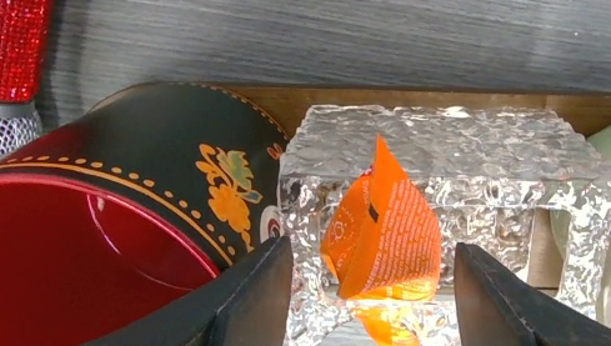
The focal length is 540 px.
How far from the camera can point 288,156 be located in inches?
6.71

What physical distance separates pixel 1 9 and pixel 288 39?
11.3 centimetres

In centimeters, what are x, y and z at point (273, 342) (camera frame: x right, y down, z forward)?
(-0.7, 3.9, 12.4)

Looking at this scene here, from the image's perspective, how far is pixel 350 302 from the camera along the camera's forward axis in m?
0.173

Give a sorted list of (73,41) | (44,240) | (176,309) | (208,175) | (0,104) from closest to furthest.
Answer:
(176,309)
(208,175)
(44,240)
(0,104)
(73,41)

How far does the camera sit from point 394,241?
141 millimetres

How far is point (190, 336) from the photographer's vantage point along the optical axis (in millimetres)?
79

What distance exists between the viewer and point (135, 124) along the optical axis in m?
0.175

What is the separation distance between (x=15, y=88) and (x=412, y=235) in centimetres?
18.8

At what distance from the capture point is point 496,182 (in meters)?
0.151

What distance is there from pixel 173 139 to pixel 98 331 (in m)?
0.101

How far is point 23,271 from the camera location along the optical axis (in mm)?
211

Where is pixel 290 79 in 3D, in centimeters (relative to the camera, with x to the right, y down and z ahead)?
(-0.6, -4.4, 25.9)

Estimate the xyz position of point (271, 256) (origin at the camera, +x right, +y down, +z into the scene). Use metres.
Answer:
(-0.007, 0.019, 0.126)

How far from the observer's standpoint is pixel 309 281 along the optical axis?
6.68 inches

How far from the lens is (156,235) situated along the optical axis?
25.6 centimetres

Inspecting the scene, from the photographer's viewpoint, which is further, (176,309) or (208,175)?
(208,175)

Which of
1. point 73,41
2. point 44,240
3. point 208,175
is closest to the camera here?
point 208,175

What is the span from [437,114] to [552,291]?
80mm

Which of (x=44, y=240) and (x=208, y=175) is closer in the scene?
(x=208, y=175)

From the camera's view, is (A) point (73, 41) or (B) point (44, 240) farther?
(A) point (73, 41)

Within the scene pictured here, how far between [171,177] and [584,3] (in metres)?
0.193
